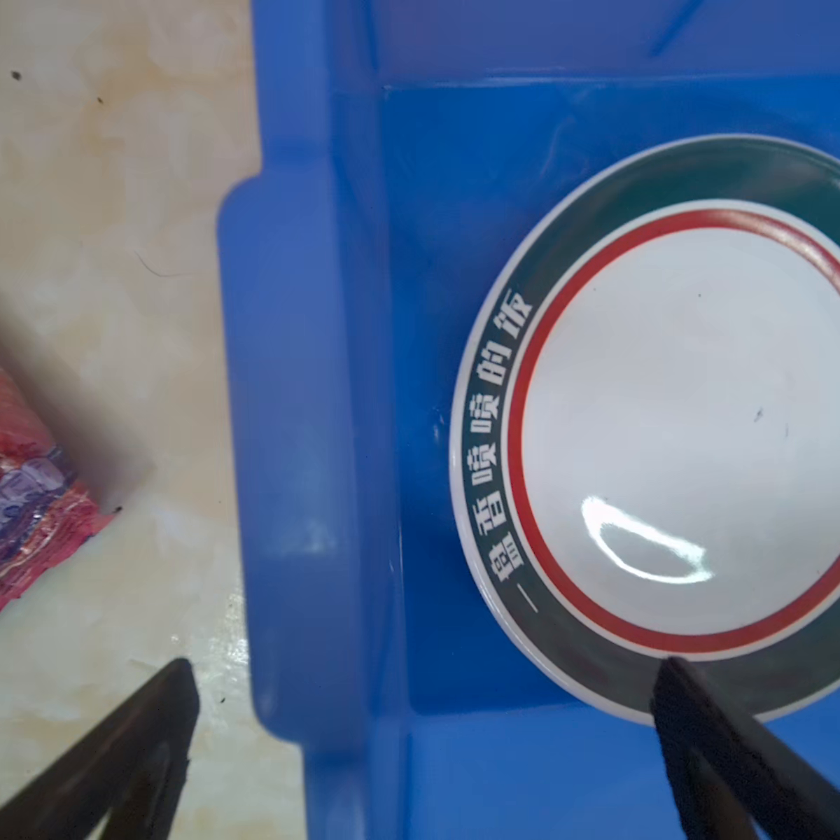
<question>Tell me whether the hand should shift up or down, as the wrist camera sees it, to point at the white dark-rimmed plate at [715, 404]. Use a full sentence.</question>
<answer>In my own camera frame, to point at the white dark-rimmed plate at [715, 404] I have to go up.</answer>
<question>How much more forward travel do the fingers need to be level with the white dark-rimmed plate at [715, 404]? Use a full sentence.</question>
<answer>Projected onto the approach axis, the distance from the fingertips to the white dark-rimmed plate at [715, 404] comes to 3.2 inches.</answer>
<question>how much do i slide the jaws over and up or down so they're lined up on the blue plastic bin at [440, 112]
Use a full sentence.</question>
<answer>To face the blue plastic bin at [440, 112] head-on, the hand should translate 0.3 inches to the right and 4.0 inches up.</answer>
<question>How far left/right must the TCP travel to sit in line with the white dark-rimmed plate at [715, 404]? Use a full sentence.</question>
<answer>The horizontal offset in the image from the tool tip to the white dark-rimmed plate at [715, 404] is 3.9 inches to the right.</answer>
<question>I need the approach-axis distance from the fingertips to the blue plastic bin at [440, 112]. Use a full sentence.</question>
<answer>Moving straight along its axis, the tool tip reaches the level of the blue plastic bin at [440, 112] after 5.2 inches.</answer>
